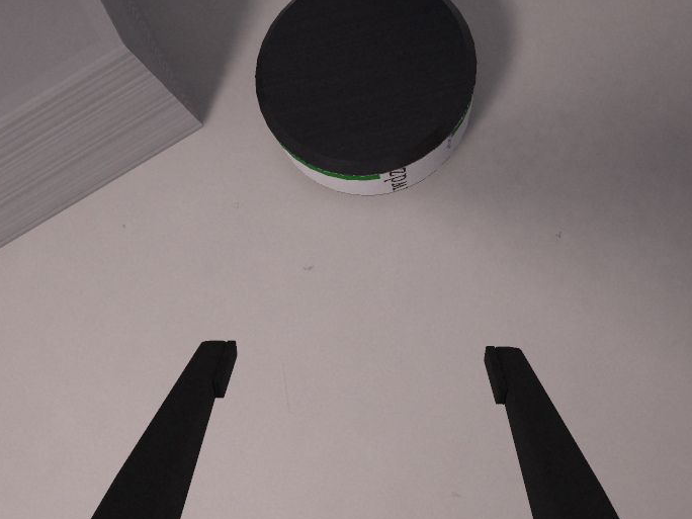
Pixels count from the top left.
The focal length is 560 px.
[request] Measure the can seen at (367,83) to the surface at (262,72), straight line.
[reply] Approx. 0.04 m.
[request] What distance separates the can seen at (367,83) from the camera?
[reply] Approx. 0.21 m.
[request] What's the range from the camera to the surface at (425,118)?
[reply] Approx. 0.20 m.
